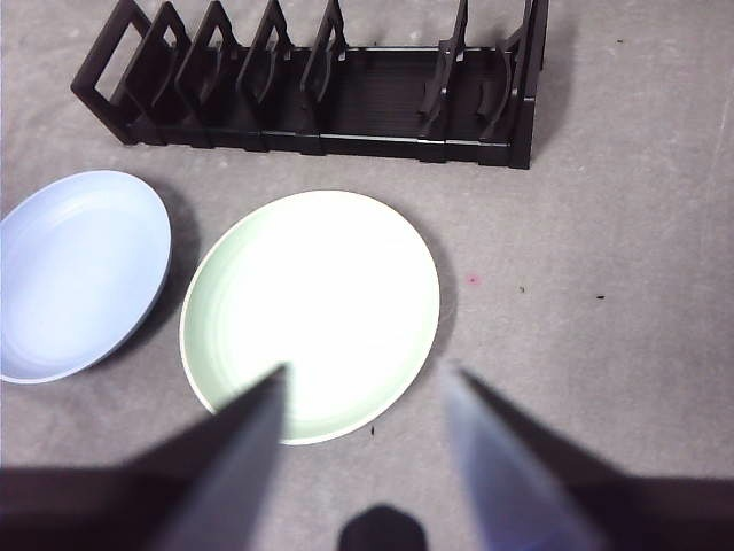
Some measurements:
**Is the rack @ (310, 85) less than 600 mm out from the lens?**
yep

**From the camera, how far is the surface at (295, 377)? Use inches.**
The surface at (295, 377) lies at roughly 15.3 in from the camera.

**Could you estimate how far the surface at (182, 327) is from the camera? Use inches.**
The camera sees the surface at (182, 327) at a depth of 15.7 in.

